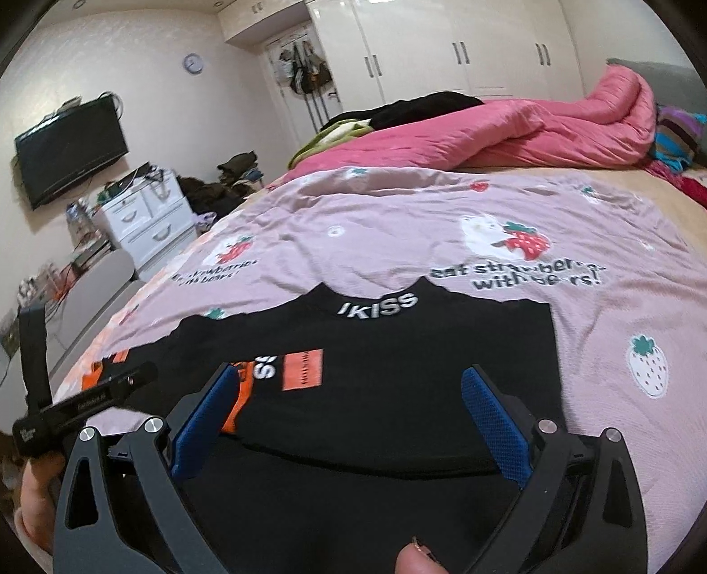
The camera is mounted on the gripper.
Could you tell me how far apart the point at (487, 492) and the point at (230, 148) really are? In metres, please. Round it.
2.89 metres

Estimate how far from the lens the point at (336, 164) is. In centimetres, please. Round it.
80 centimetres

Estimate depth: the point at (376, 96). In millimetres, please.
2088 millimetres

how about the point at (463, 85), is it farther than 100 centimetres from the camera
Yes

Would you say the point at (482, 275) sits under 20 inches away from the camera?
Yes

